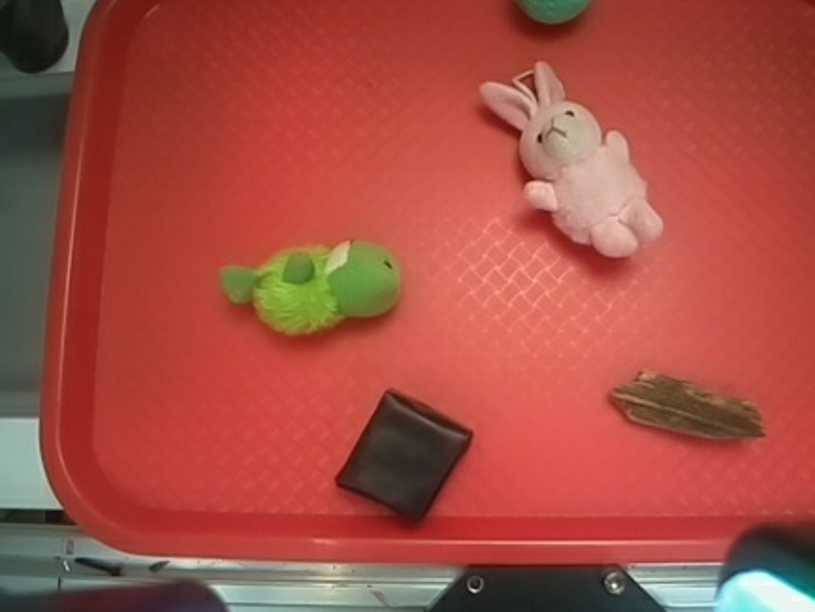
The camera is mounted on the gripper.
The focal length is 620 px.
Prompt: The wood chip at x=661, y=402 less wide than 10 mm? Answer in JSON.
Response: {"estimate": false}

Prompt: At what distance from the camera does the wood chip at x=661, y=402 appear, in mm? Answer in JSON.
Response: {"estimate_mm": 275}

